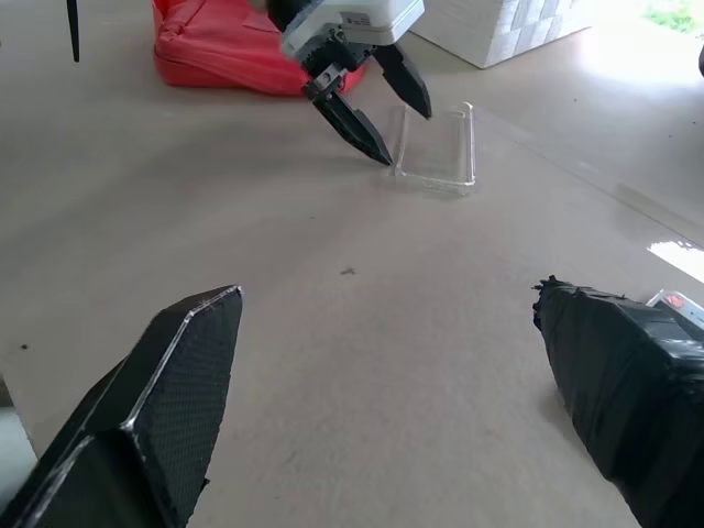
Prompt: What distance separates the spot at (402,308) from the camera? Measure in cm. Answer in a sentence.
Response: Along the camera's viewing axis, the spot at (402,308) is 24.8 cm out.

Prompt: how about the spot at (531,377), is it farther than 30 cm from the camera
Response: No.

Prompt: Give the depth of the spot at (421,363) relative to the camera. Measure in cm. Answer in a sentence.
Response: The spot at (421,363) appears at a camera distance of 22.7 cm.

